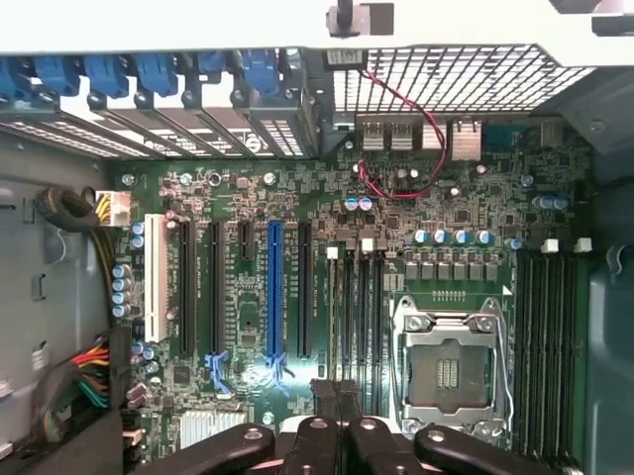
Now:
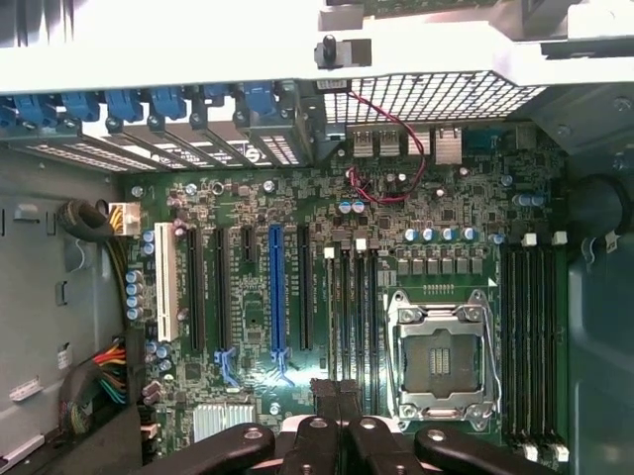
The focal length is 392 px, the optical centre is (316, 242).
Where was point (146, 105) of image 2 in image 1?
[132, 79]
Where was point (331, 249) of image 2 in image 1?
[334, 249]
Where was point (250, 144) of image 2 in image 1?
[251, 133]
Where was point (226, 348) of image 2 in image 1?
[218, 352]
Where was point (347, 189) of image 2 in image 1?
[354, 184]
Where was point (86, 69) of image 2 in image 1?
[57, 28]
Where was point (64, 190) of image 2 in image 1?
[46, 175]
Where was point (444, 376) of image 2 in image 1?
[451, 390]
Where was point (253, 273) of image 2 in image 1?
[249, 272]
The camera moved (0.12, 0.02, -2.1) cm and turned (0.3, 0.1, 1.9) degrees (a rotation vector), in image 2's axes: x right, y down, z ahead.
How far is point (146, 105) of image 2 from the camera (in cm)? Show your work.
Match in image 1: (132, 79)
Lens distortion: small
Without the rotation = (132, 79) rotated by (-0.3, -0.1, -1.9) degrees = (126, 87)
Disparity in x = 126 − 146 = -20 px
Pixels from centre = 126 − 316 = -190 px
Depth = (focal length × move right − pixels from centre × move ahead) / disparity = (392 × 0.12 − (-190) × (-2.1)) / (-20) = (47.04 − 399) / (-20) = -351.96 / (-20) = 17.6 cm
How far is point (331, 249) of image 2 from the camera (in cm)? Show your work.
Match in image 1: (334, 249)
Lens distortion: small
Without the rotation = (334, 249) rotated by (-0.3, -0.1, -1.9) degrees = (334, 250)
Disparity in x = 334 − 331 = 3 px, too small to triangulate
Depth by eye ≈ 26.7 cm
